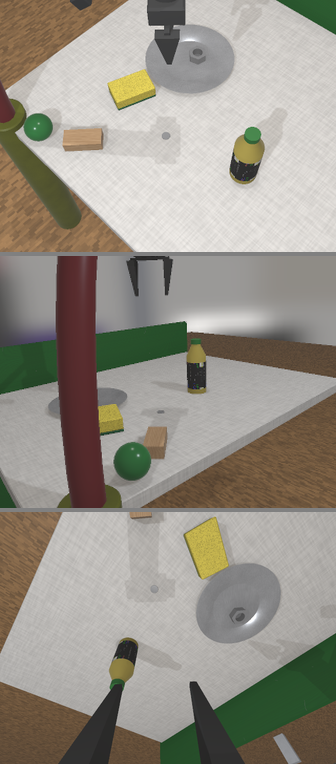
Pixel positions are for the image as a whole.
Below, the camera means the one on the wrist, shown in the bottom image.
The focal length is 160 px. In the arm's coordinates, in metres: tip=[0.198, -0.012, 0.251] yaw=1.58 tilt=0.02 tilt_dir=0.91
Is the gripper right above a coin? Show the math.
Coin: at (154, 589)
Going straight down, the gripper lands at: (157, 595)
Gap right in the picture ≈ -0.008 m
Gap up in the picture ≈ 0.015 m
Picture right, in the arm's axes = (cos(yaw), sin(yaw)) = (cos(1.58), sin(1.58)) = (-0.009, 1.000)
Picture up, in the arm's axes = (-sin(yaw), cos(yaw)) = (-1.000, -0.009)
Move = gap right · picture right + gap up · picture up = -0.008 · (-0.009, 1.000) + 0.015 · (-1.000, -0.009) = (-0.015, -0.008) m
Target = tip + move = (0.198, -0.012) + (-0.015, -0.008) = (0.183, -0.020) m
Length of the move = √((-0.015)² + (-0.008)²) = 0.017 m
Lined up (within 0.02 m)? 0.017 < 0.02, so yes
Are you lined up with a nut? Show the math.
Nut: at (241, 617)
Going straight down, the gripper lands at: (157, 595)
Gap right in the picture ≈ 0.224 m
Gap up in the picture ≈ -0.066 m
Picture right, in the arm's axes = (cos(yaw), sin(yaw)) = (cos(1.58), sin(1.58)) = (-0.009, 1.000)
Picture up, in the arm's axes = (-sin(yaw), cos(yaw)) = (-1.000, -0.009)
Move = gap right · picture right + gap up · picture up = 0.224 · (-0.009, 1.000) + (-0.066) · (-1.000, -0.009) = (0.064, 0.225) m
Target = tip + move = (0.198, -0.012) + (0.064, 0.225) = (0.262, 0.213) m
Length of the move = √(0.064² + 0.225²) = 0.234 m
Lined up (within 0.02 m)? 0.234 ≥ 0.02, so no
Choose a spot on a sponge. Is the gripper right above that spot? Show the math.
Sponge: at (207, 548)
Going straight down, the gripper lands at: (157, 595)
Gap right in the picture ≈ 0.105 m
Gap up in the picture ≈ 0.102 m
Picture right, in the arm's axes = (cos(yaw), sin(yaw)) = (cos(1.58), sin(1.58)) = (-0.009, 1.000)
Picture up, in the arm's axes = (-sin(yaw), cos(yaw)) = (-1.000, -0.009)
Move = gap right · picture right + gap up · picture up = 0.105 · (-0.009, 1.000) + 0.102 · (-1.000, -0.009) = (-0.103, 0.104) m
Target = tip + move = (0.198, -0.012) + (-0.103, 0.104) = (0.095, 0.092) m
Length of the move = √((-0.103)² + 0.104²) = 0.146 m
Lined up (within 0.02 m)? 0.146 ≥ 0.02, so no
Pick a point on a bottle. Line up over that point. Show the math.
Bottle: at (123, 661)
Going straight down, the gripper lands at: (157, 595)
Gap right in the picture ≈ -0.086 m
Gap up in the picture ≈ -0.122 m
Picture right, in the arm's axes = (cos(yaw), sin(yaw)) = (cos(1.58), sin(1.58)) = (-0.009, 1.000)
Picture up, in the arm's axes = (-sin(yaw), cos(yaw)) = (-1.000, -0.009)
Move = gap right · picture right + gap up · picture up = -0.086 · (-0.009, 1.000) + (-0.122) · (-1.000, -0.009) = (0.123, -0.085) m
Target = tip + move = (0.198, -0.012) + (0.123, -0.085) = (0.321, -0.097) m
Length of the move = √(0.123² + (-0.085)²) = 0.150 m
Lined up before the move (within 0.02 m)? 0.150 ≥ 0.02, so no
